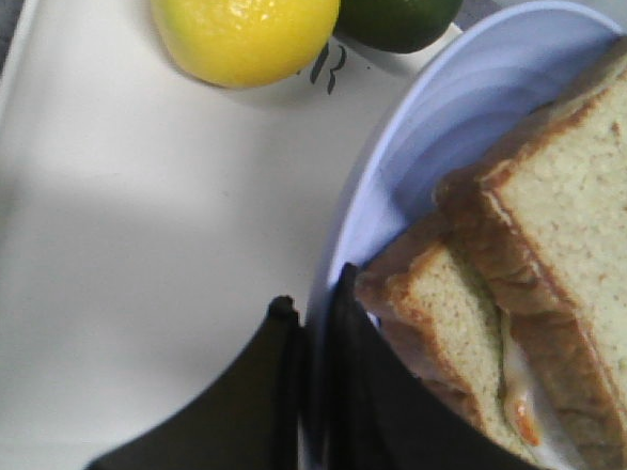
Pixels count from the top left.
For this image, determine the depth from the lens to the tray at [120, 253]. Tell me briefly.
Close to 188 millimetres.
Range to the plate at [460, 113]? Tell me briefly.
Roughly 175 millimetres.
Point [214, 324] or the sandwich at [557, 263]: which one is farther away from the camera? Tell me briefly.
It would be point [214, 324].
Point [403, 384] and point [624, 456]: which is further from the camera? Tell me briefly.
Point [624, 456] is the farther one.
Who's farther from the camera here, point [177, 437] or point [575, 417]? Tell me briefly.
The more distant is point [575, 417].
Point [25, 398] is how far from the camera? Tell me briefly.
Estimated at 164 millimetres.
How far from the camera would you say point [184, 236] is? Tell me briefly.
Depth: 206 millimetres.
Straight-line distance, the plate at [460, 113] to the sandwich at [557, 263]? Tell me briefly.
The distance is about 64 millimetres.
